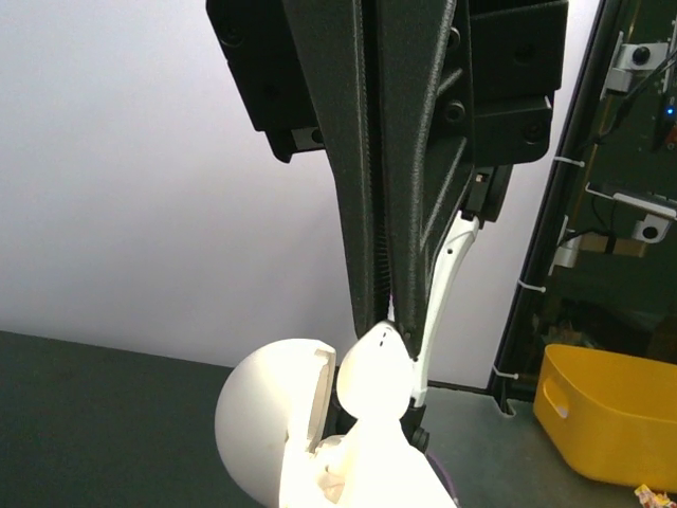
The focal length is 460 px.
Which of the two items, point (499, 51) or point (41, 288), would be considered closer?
point (499, 51)

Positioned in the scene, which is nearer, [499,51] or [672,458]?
[499,51]

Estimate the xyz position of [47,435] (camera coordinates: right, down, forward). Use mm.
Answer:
(-325, 203, 527)

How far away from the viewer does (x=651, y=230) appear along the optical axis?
2.507 ft

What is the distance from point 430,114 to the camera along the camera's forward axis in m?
0.10

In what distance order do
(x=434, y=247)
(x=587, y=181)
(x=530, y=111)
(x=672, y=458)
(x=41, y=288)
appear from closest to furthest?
(x=434, y=247) < (x=530, y=111) < (x=672, y=458) < (x=587, y=181) < (x=41, y=288)

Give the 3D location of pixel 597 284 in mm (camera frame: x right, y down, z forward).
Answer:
(1539, 179, 2642)

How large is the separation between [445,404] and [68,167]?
68.3 cm

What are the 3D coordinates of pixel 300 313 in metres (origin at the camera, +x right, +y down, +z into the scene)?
(-0.060, 0.097, 0.750)

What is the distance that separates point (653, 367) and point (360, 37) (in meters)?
0.87

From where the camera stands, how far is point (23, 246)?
72.1 cm

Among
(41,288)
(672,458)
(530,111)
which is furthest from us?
(41,288)

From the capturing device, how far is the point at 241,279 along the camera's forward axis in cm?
73.5

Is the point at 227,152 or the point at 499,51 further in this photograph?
the point at 227,152

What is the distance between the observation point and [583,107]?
66.7 cm

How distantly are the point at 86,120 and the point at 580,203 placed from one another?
753 millimetres

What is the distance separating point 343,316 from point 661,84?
59.6 centimetres

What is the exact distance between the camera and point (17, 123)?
0.68 m

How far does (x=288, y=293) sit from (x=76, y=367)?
31.5 cm

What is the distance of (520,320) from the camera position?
753mm

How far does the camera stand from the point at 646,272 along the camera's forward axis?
2601 mm

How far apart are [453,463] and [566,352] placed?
0.28 m

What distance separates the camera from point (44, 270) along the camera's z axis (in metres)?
0.73
